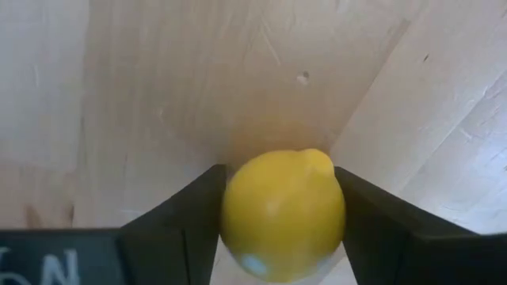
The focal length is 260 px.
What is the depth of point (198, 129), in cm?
8.8
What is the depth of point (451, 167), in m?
0.104
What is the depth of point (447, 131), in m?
0.095
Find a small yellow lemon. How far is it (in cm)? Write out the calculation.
Position in the image: (282, 229)
Opposite edges: (222, 215), (344, 215)
Size in the image = 344 - 222 = 122 px
Actual size ≈ 4.1 cm
Distance from the camera = focal length × actual size / size in the image = 260 × 4.1 / 122 = 8.7 cm
